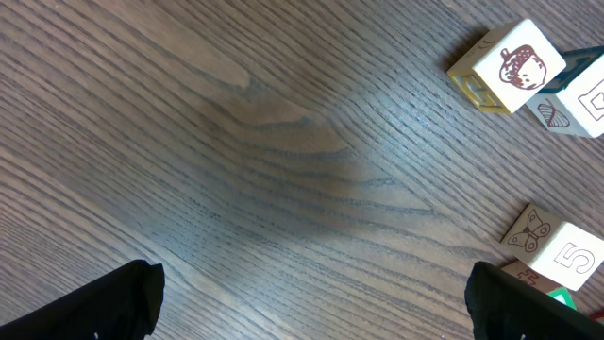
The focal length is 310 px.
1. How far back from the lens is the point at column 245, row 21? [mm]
about 165mm
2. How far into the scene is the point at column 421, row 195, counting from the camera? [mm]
about 185mm
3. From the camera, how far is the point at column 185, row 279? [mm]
about 202mm
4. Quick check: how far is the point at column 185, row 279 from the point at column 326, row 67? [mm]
about 161mm
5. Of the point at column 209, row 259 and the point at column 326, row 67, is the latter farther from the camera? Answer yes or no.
no
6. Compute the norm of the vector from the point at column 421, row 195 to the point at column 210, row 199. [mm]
about 129mm
